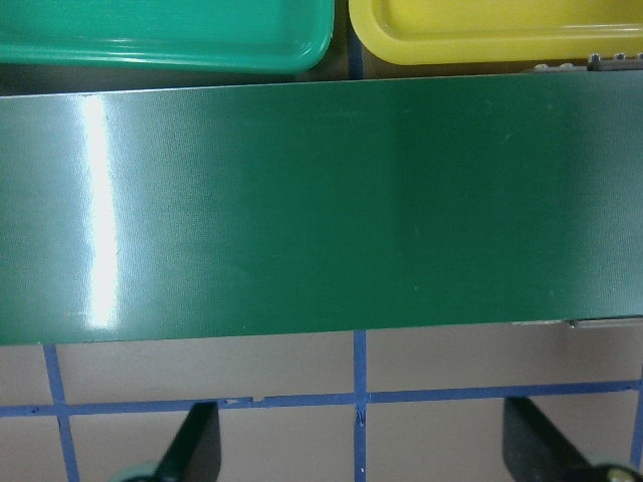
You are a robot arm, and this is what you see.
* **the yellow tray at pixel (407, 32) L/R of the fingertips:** right
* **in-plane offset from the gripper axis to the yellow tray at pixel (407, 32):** 44 millimetres right, 180 millimetres up
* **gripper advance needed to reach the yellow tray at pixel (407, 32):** 176 millimetres
